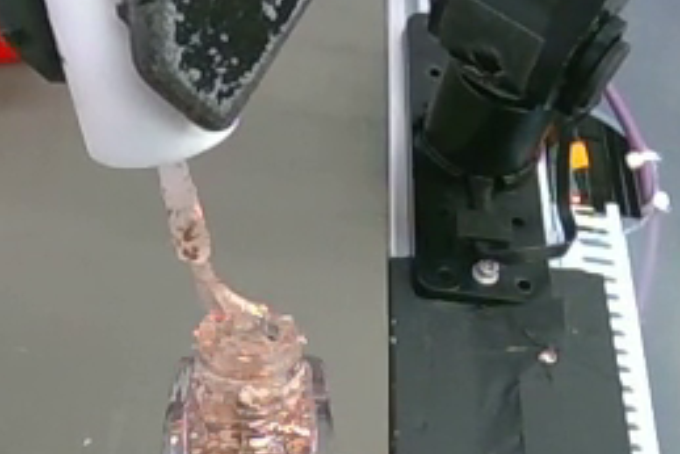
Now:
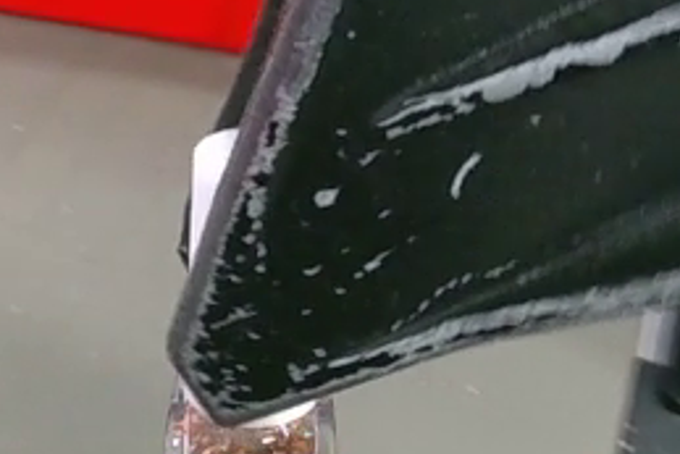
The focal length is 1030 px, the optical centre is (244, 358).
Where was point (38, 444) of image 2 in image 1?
out of view
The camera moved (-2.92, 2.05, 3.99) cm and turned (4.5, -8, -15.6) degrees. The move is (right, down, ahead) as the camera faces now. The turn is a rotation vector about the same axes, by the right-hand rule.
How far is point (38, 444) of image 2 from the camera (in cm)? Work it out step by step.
Same point in image 1: out of view, so can't triangulate
Estimated depth: about 39.0 cm
